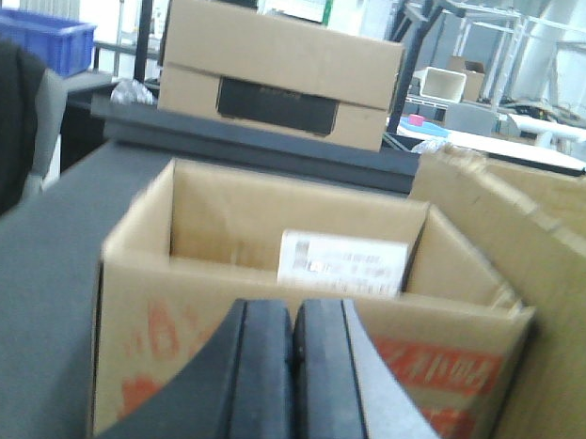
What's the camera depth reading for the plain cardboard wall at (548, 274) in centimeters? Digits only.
24.0

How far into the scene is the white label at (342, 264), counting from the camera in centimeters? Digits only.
34.7

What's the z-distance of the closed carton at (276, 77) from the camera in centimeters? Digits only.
92.8

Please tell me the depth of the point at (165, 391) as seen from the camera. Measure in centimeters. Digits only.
7.3

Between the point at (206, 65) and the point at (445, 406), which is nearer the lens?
point at (445, 406)

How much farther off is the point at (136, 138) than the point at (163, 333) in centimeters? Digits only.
66.2

